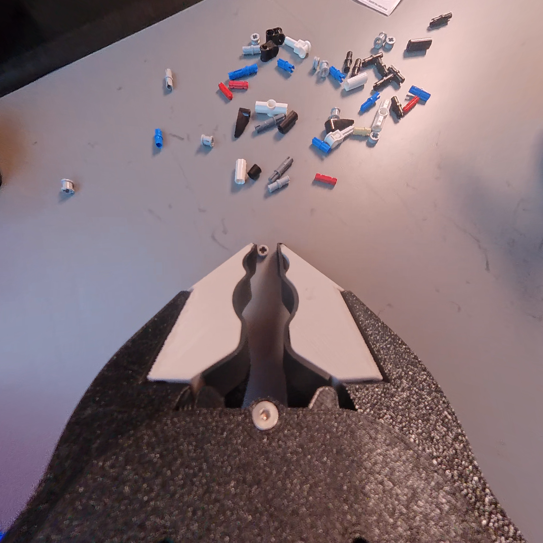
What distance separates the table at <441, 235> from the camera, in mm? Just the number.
152
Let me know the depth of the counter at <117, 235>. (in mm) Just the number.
162
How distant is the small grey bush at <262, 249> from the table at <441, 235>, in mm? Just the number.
119
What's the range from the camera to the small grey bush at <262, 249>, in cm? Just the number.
15.6
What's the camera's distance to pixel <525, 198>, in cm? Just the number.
15.4
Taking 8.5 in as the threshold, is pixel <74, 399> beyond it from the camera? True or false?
False.
